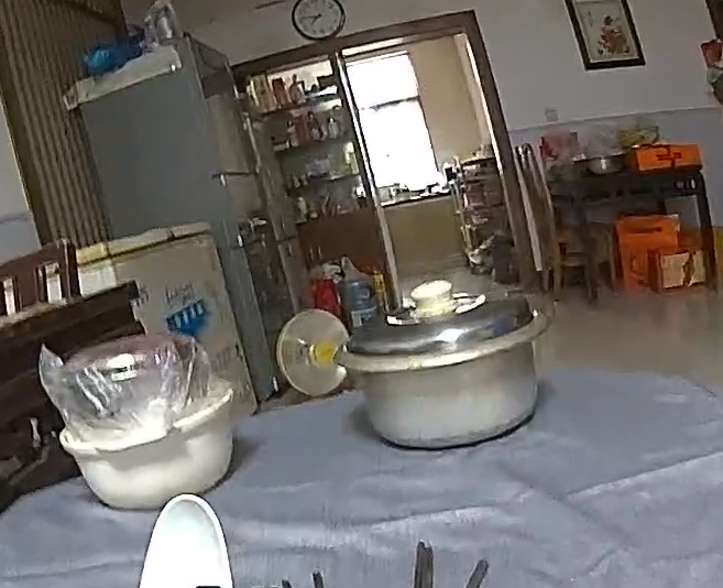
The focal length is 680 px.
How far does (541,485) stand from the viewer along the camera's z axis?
0.505 metres

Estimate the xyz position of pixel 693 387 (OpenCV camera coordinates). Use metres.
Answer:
(0.350, 0.079, 0.643)

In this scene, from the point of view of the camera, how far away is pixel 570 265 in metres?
4.534

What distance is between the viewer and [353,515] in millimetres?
512

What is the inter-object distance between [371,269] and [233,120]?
1.747m

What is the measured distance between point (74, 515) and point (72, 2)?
3577mm

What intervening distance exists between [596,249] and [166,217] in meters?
2.798

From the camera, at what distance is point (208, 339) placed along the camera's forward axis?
2.516 metres

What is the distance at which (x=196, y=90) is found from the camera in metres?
3.022

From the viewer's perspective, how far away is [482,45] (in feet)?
15.135

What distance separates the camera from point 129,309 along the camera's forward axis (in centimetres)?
109.7

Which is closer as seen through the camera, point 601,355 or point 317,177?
point 601,355

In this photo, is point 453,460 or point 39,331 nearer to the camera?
point 453,460

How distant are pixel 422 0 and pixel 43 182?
3097 mm

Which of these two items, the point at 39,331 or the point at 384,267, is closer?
the point at 39,331

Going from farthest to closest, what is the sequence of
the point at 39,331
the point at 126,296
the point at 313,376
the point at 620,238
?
the point at 620,238 → the point at 313,376 → the point at 126,296 → the point at 39,331

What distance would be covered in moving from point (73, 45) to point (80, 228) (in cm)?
112.1

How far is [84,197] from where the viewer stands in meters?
3.033

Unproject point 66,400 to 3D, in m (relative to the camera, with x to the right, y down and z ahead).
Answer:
(-0.284, 0.098, 0.605)

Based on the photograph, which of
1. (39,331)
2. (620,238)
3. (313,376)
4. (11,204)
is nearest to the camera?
(39,331)

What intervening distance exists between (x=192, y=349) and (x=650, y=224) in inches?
159.00

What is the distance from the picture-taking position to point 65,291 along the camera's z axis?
1479mm

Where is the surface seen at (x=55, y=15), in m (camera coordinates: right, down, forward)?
(-1.506, -1.547, 3.114)
